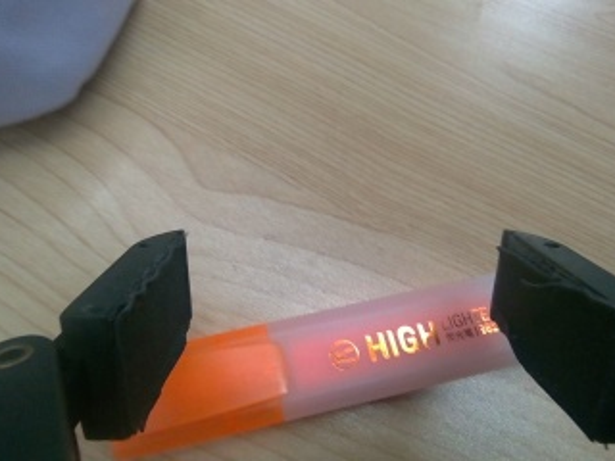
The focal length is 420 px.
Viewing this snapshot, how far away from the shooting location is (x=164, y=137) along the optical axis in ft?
0.461

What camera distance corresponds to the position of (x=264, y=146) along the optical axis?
14.2cm

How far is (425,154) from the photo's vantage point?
5.78 inches

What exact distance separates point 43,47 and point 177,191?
0.055 m

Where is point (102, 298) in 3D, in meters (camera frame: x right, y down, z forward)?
(-0.032, 0.011, 0.065)

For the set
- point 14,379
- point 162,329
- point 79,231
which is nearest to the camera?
point 14,379

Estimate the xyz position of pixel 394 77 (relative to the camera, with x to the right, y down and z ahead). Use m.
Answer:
(0.034, -0.059, 0.160)

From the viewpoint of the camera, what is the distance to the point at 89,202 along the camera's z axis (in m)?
0.129

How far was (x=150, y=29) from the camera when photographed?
16.0 centimetres

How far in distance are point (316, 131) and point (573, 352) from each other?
10.4 cm

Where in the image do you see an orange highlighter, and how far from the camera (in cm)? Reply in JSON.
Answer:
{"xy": [360, 362], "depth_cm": 10.3}

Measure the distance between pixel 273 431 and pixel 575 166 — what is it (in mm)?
136

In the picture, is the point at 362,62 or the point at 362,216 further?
the point at 362,62

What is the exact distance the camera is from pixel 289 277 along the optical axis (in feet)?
0.409

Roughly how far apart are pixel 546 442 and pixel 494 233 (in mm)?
62

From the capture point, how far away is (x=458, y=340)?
10.7 cm

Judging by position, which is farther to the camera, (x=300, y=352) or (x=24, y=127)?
(x=24, y=127)

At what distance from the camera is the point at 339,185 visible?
0.455 feet
